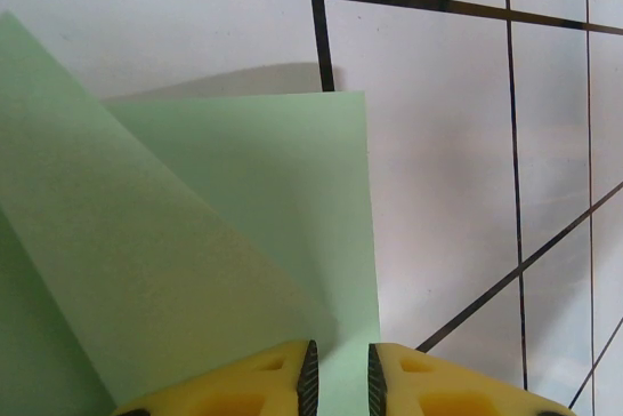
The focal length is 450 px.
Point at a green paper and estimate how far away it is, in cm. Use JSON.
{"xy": [167, 297], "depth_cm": 7.4}
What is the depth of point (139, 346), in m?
0.07
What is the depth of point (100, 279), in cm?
6.7
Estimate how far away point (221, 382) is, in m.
0.07
